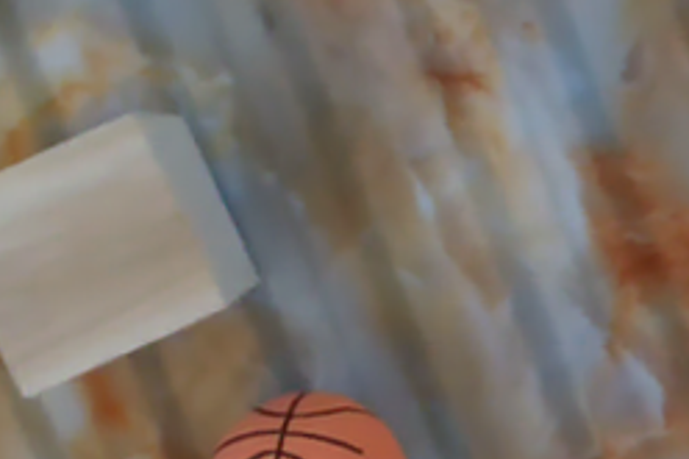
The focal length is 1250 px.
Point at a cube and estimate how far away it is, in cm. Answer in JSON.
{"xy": [93, 240], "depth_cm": 33.8}
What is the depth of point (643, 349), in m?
0.401
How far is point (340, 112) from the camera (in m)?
0.396
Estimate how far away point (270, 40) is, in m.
0.394
